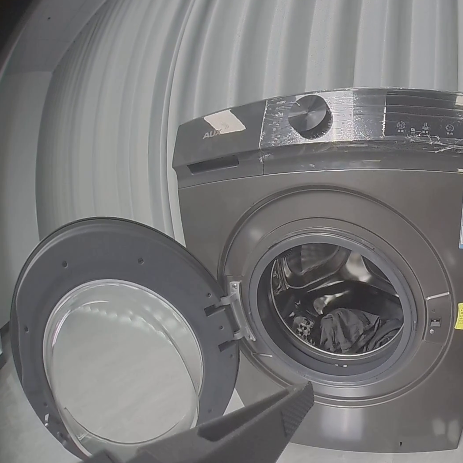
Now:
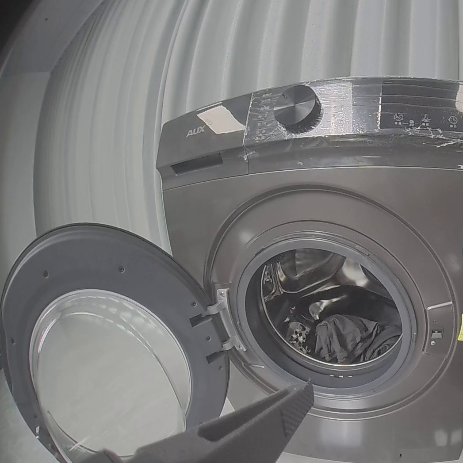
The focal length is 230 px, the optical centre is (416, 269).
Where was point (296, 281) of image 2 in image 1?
[302, 277]
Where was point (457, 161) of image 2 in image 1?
[453, 164]
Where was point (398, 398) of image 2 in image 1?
[399, 385]
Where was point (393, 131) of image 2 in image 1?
[396, 138]
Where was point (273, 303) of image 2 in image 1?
[280, 297]
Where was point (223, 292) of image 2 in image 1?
[235, 284]
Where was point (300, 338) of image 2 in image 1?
[305, 331]
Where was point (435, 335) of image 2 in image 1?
[434, 323]
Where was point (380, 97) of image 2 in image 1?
[384, 107]
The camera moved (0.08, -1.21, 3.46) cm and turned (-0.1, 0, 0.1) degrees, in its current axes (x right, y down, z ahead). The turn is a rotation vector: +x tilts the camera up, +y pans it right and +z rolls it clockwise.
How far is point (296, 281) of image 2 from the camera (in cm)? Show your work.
In image 1: (302, 277)
Lens distortion: too large to triangulate
Depth ≈ 65.6 cm
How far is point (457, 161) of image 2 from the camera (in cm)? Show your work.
In image 1: (453, 164)
Lens distortion: too large to triangulate
Depth ≈ 28.0 cm
